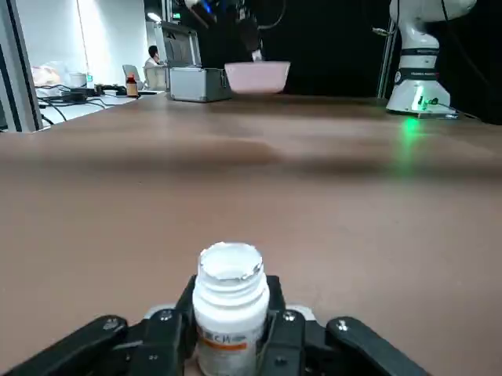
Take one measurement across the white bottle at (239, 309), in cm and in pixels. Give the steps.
Real size ≈ 2.9 cm
Edge pixels: (194, 309), (267, 309)
Size in the image = 267 − 194 = 73 px
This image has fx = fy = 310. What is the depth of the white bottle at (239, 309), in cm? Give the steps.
Distance from the camera = focal length × real size ÷ size in the image = 310 × 2.9 ÷ 73 = 12.3 cm
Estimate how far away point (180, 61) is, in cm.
123.8
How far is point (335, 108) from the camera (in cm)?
109.4
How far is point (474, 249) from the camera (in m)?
0.24
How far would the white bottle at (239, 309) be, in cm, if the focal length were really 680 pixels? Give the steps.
Distance from the camera = focal length × real size ÷ size in the image = 680 × 2.9 ÷ 73 = 27.0 cm
